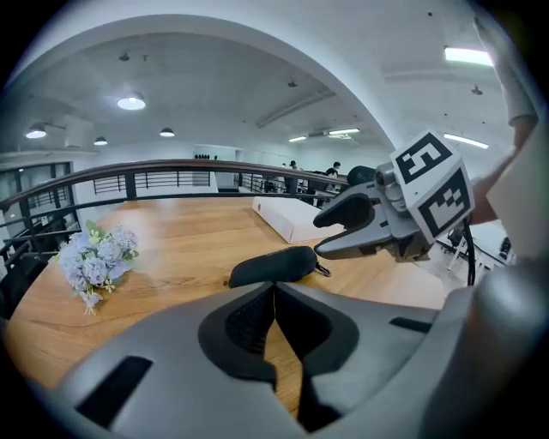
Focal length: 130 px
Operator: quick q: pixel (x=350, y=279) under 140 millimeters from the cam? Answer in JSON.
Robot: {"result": false}
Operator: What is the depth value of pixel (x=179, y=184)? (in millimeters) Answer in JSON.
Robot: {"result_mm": 4305}
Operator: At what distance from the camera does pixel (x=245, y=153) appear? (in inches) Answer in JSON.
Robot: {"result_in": 212.7}
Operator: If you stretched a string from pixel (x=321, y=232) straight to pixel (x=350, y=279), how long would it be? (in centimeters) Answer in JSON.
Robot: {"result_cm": 18.3}
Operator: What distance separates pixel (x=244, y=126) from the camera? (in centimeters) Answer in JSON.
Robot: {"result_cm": 467.3}
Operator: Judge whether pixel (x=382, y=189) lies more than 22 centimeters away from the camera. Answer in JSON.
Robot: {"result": false}
